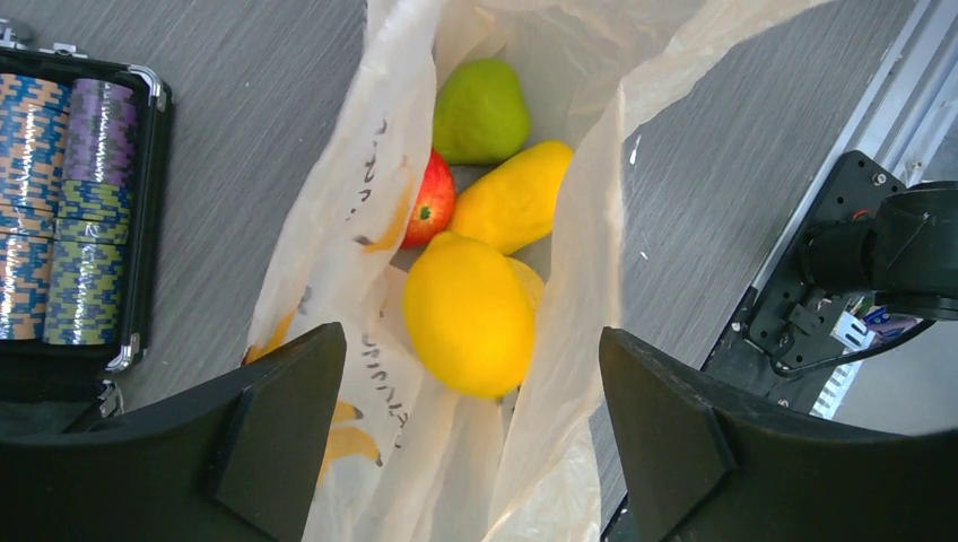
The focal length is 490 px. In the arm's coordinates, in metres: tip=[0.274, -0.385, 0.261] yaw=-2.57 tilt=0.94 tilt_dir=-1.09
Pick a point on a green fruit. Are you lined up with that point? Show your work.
Green fruit: at (480, 121)
Going straight down, the gripper lands at: (435, 315)
Error right in the picture ≈ 0.027 m
Error up in the picture ≈ 0.132 m
Picture right, in the arm's axes = (cos(yaw), sin(yaw)) = (cos(-2.57), sin(-2.57)) = (-0.841, -0.541)
Picture up, in the arm's axes = (-sin(yaw), cos(yaw)) = (0.541, -0.841)
Move = error right * picture right + error up * picture up = 0.027 * (-0.841, -0.541) + 0.132 * (0.541, -0.841) = (0.049, -0.126) m
New position = tip + move = (0.274, -0.385) + (0.049, -0.126) = (0.323, -0.511) m
Distance to move = sqrt(0.049^2 + (-0.126)^2) = 0.135 m
Lined up (within 0.02 m)? 0.135 >= 0.02, so no
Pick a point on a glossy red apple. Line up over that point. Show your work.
Glossy red apple: at (434, 206)
Going straight down, the gripper lands at: (435, 315)
Error right in the picture ≈ -0.004 m
Error up in the picture ≈ 0.072 m
Picture right, in the arm's axes = (cos(yaw), sin(yaw)) = (cos(-2.57), sin(-2.57)) = (-0.841, -0.541)
Picture up, in the arm's axes = (-sin(yaw), cos(yaw)) = (0.541, -0.841)
Move = error right * picture right + error up * picture up = -0.004 * (-0.841, -0.541) + 0.072 * (0.541, -0.841) = (0.042, -0.058) m
New position = tip + move = (0.274, -0.385) + (0.042, -0.058) = (0.316, -0.443) m
Distance to move = sqrt(0.042^2 + (-0.058)^2) = 0.072 m
Lined up before moving (within 0.02 m)? 0.072 >= 0.02, so no
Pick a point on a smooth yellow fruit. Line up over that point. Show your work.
Smooth yellow fruit: at (504, 215)
Going straight down, the gripper lands at: (435, 315)
Error right in the picture ≈ 0.042 m
Error up in the picture ≈ 0.067 m
Picture right, in the arm's axes = (cos(yaw), sin(yaw)) = (cos(-2.57), sin(-2.57)) = (-0.841, -0.541)
Picture up, in the arm's axes = (-sin(yaw), cos(yaw)) = (0.541, -0.841)
Move = error right * picture right + error up * picture up = 0.042 * (-0.841, -0.541) + 0.067 * (0.541, -0.841) = (0.001, -0.079) m
New position = tip + move = (0.274, -0.385) + (0.001, -0.079) = (0.275, -0.464) m
Distance to move = sqrt(0.001^2 + (-0.079)^2) = 0.079 m
Lined up before moving (within 0.02 m)? 0.079 >= 0.02, so no
